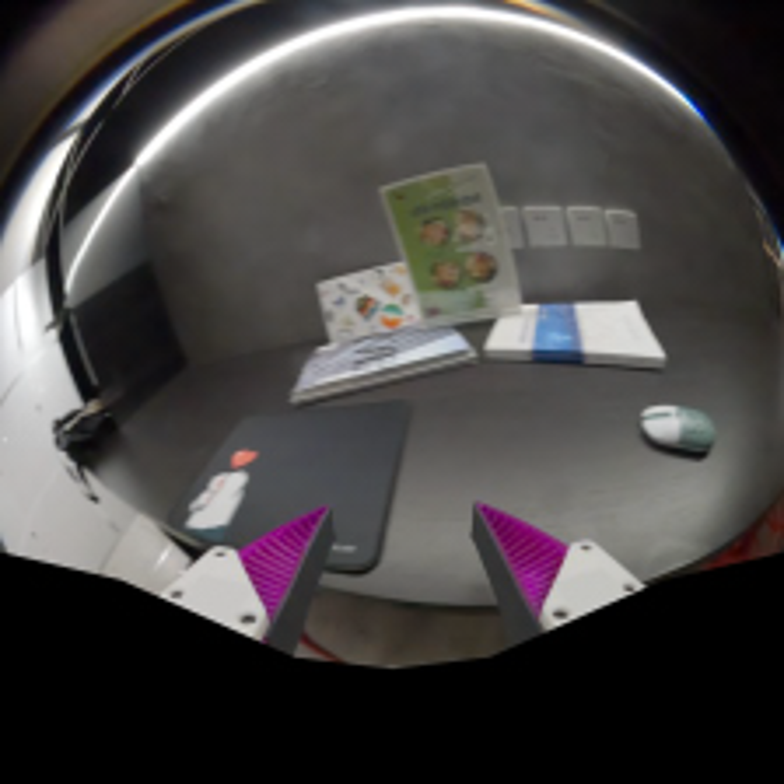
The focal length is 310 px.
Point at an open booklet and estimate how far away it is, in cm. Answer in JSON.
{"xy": [379, 358], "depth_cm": 53.5}
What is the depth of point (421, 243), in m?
0.540
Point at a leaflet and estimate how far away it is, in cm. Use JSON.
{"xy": [446, 239], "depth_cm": 52.4}
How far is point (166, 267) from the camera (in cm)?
77.6
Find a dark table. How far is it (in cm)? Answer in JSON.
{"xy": [526, 439], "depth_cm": 29.6}
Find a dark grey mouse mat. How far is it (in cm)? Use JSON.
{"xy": [323, 467], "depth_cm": 33.1}
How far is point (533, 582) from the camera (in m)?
0.078
